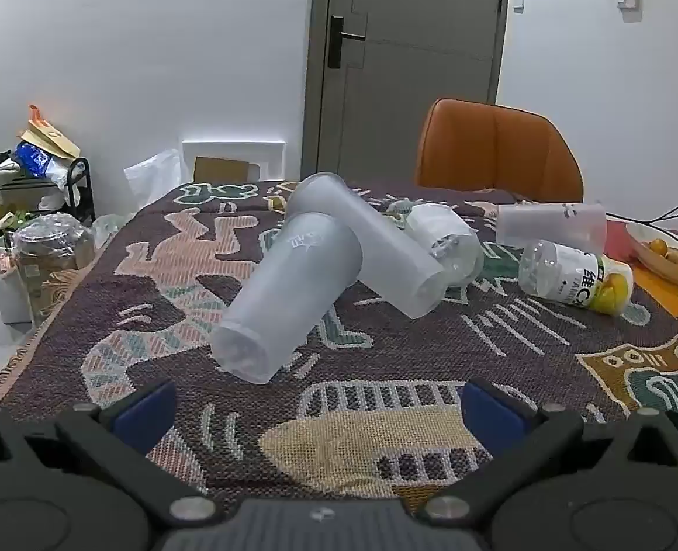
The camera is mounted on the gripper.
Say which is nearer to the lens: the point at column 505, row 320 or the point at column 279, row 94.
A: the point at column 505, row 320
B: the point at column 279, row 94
A

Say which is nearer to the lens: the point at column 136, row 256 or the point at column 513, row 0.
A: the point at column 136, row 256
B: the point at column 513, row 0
A

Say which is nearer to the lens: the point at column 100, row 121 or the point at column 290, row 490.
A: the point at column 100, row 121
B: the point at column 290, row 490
B

